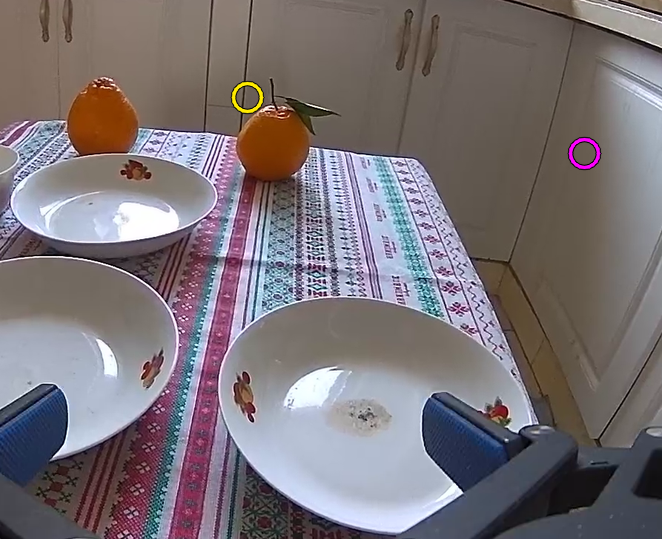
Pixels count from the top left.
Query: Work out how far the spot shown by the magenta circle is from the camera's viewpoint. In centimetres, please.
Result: 112.5 cm
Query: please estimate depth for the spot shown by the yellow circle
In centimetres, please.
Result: 122.9 cm
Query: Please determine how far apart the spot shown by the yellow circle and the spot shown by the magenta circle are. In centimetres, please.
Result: 78.2 cm
